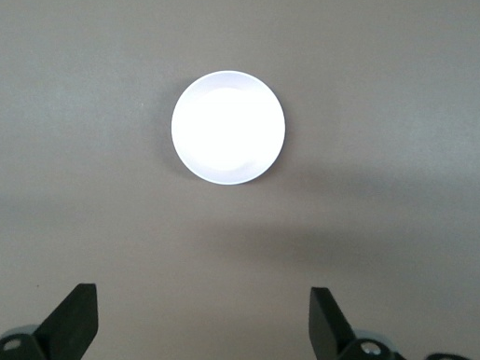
- fingertips to the white bowl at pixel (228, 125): Right by 1.2 centimeters, up by 9.2 centimeters and forward by 25.5 centimeters.
